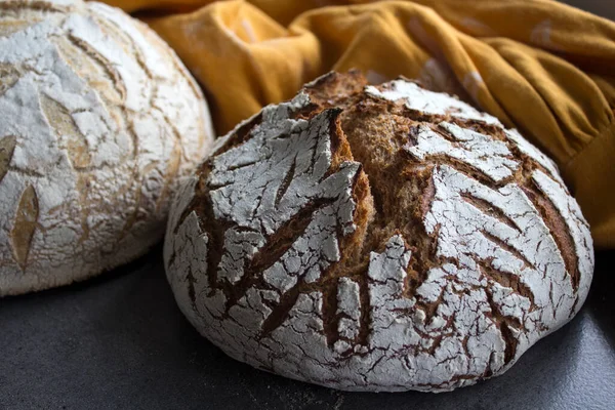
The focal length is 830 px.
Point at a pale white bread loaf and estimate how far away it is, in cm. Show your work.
Location: (376, 242)
Edges: (167, 233), (591, 251)
Size in pixels = √((591 − 167)² + (251 − 233)²) = 424 px
True size ≈ 22.0 cm
Distance = focal length × true size / size in pixels = 830 × 22.0 / 424 = 43.1 cm
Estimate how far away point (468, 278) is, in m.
0.42
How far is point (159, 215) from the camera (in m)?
0.53
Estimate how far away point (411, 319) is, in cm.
41.0
